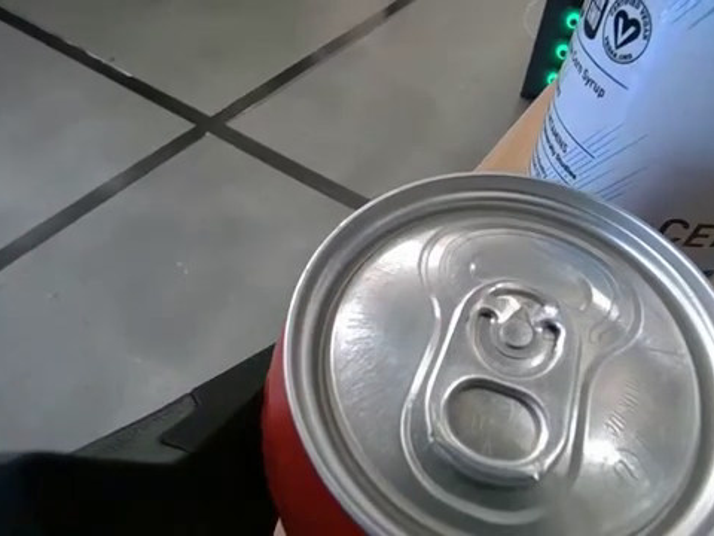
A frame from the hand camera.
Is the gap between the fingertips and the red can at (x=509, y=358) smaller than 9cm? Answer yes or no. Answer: yes
